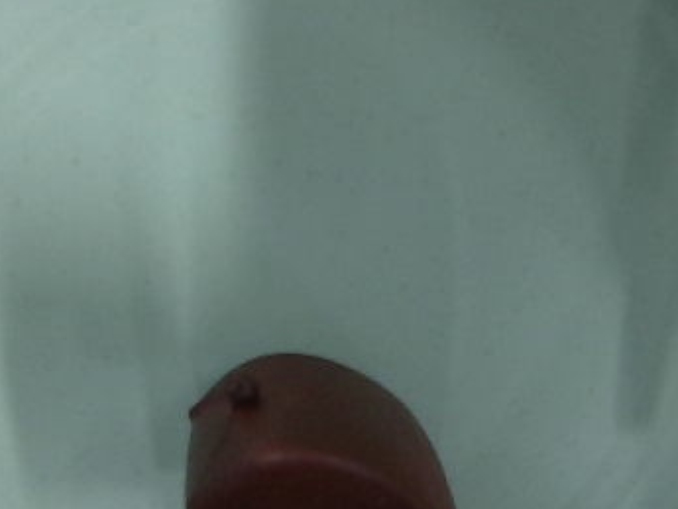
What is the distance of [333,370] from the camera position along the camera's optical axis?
0.510 feet

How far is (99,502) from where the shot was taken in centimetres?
16.6

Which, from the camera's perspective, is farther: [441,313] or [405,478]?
[441,313]

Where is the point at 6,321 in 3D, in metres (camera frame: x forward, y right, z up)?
(0.152, -0.055, -0.011)

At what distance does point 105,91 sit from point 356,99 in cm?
4.0

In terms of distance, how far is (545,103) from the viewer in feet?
0.499

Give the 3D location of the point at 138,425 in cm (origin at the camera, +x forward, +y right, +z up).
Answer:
(16.3, -3.6, -3.0)

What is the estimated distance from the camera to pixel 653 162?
156mm

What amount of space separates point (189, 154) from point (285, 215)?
19 millimetres

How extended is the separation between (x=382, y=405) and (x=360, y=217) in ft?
0.105

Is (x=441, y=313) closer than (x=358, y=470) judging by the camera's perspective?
No

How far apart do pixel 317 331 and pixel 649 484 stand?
0.071m

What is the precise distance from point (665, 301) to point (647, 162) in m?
0.027

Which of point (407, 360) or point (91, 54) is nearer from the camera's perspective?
point (91, 54)

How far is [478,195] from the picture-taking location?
15.7 cm

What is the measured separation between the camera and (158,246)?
152 mm

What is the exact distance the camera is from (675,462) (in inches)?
6.78

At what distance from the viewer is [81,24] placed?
5.45 inches

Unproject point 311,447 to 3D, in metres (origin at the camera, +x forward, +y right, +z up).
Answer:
(0.131, -0.004, -0.027)

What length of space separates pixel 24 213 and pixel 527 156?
8.4 cm

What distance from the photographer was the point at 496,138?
0.154m
